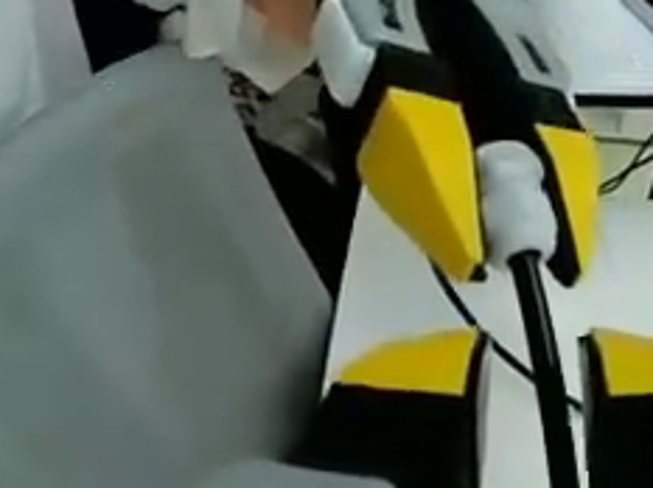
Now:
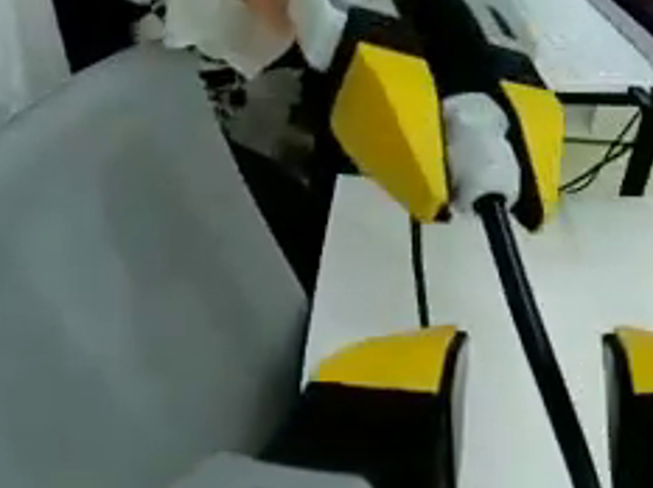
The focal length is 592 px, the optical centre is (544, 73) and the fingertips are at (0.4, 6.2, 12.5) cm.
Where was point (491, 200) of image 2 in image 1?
[525, 255]
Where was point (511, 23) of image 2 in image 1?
[544, 55]
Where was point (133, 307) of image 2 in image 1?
[152, 308]
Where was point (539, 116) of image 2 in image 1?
[575, 162]
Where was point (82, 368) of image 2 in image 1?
[99, 371]
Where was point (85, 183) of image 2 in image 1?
[103, 185]
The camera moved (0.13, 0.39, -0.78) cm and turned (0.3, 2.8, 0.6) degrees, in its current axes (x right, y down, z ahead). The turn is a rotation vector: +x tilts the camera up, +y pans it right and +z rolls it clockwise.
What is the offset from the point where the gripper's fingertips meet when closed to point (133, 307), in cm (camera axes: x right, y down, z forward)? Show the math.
In image 1: (152, 308)
Lens distortion: too large to triangulate
Depth by eye: about 24.3 cm
Right of the camera: about -22.1 cm
Down from the camera: about 12.6 cm
From the fingertips = (right, down, depth) - fingertips = (-22.1, 12.6, 24.3) - (0.4, 6.2, 12.5) = (-22.5, 6.4, 11.8) cm
Would closing now pinch that exact spot? no
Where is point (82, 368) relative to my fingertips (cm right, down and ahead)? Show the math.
In image 1: (99, 371)
Lens distortion: too large to triangulate
Depth by eye: about 19.4 cm
Right of the camera: about -22.4 cm
Down from the camera: about 14.4 cm
From the fingertips = (right, down, depth) - fingertips = (-22.4, 14.4, 19.4) - (0.4, 6.2, 12.5) = (-22.8, 8.2, 6.9) cm
Would closing now pinch that exact spot? no
